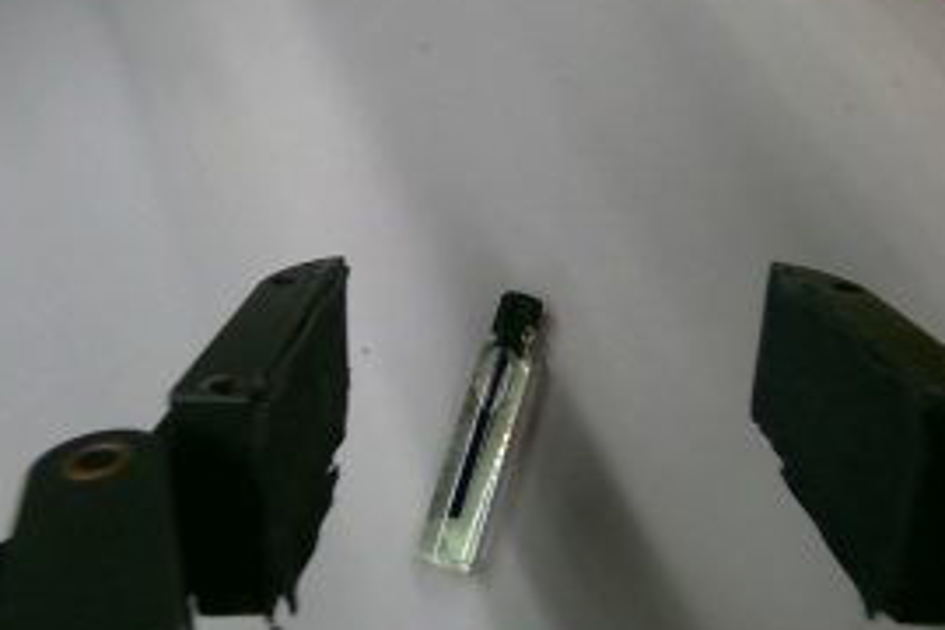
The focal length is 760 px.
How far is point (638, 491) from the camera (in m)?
0.138
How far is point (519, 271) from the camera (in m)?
0.157
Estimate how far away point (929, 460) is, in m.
0.067
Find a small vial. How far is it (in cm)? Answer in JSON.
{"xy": [498, 404], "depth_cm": 14.1}
